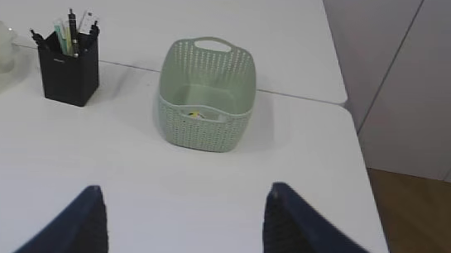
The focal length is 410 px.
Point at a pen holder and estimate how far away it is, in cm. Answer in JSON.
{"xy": [71, 78], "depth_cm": 67.2}
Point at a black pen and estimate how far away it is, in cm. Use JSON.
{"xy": [71, 15], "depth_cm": 66.5}
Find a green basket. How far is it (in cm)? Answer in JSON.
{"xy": [207, 89], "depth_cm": 77.7}
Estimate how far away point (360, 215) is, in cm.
58.8
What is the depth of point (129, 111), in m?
0.712
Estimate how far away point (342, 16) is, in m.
1.276
